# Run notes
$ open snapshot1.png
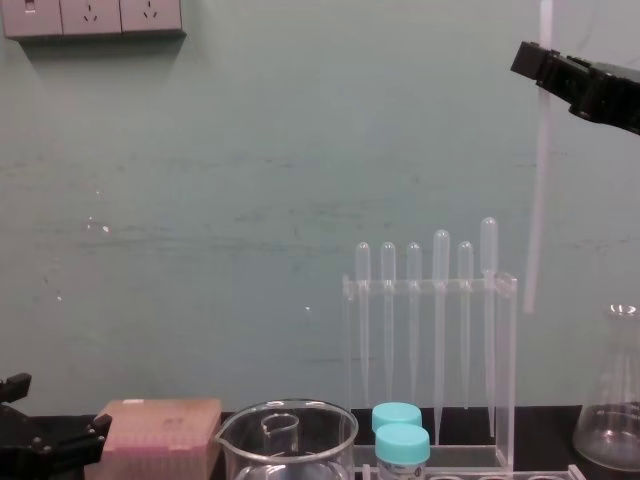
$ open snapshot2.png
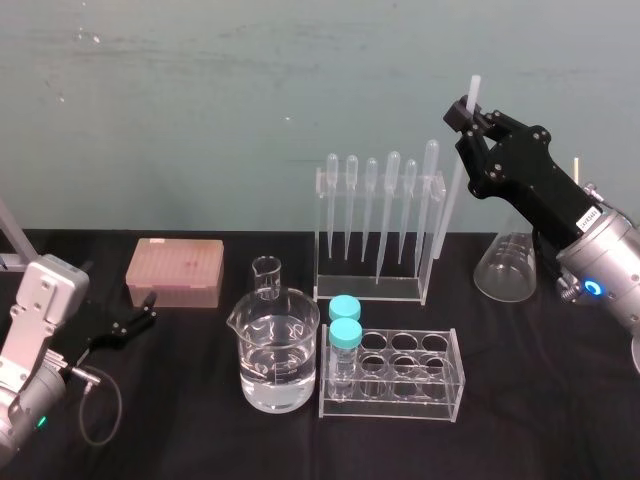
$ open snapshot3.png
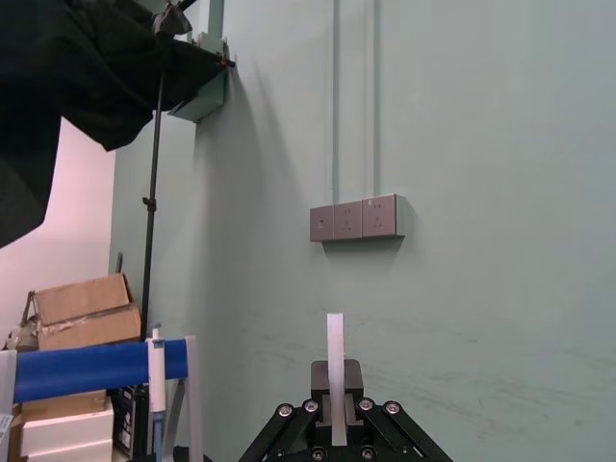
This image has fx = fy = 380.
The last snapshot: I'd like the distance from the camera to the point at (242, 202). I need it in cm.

128.4 centimetres

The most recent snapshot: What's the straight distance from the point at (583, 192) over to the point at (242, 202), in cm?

96.5 centimetres

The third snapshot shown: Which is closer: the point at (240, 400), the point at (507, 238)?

The point at (507, 238)

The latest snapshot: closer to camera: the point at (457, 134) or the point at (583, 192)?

The point at (583, 192)

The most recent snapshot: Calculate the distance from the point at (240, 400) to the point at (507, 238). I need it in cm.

96.5 centimetres

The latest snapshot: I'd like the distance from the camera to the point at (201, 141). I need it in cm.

154.9 centimetres

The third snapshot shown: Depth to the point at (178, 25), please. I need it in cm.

110.2 centimetres

